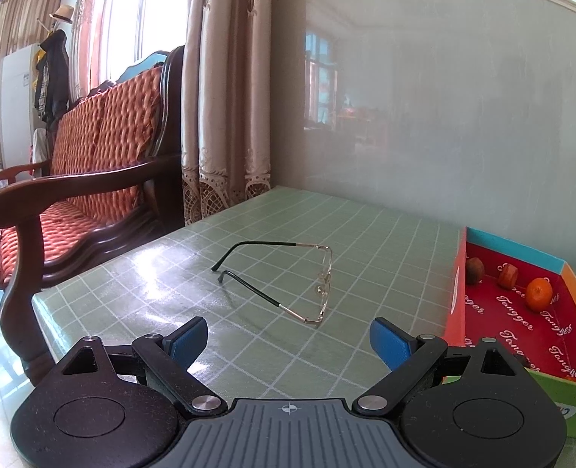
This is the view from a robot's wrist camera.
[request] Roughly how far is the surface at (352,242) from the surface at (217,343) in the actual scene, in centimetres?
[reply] 23.7 centimetres or so.
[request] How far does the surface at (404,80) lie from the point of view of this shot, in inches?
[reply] The surface at (404,80) sits about 18.0 inches away.
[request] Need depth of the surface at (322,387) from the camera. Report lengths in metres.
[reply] It's 0.173 metres away.
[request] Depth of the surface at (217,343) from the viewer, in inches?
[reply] Around 8.2 inches.
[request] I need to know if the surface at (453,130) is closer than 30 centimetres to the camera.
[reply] No.
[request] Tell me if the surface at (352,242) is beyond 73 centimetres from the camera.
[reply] No.
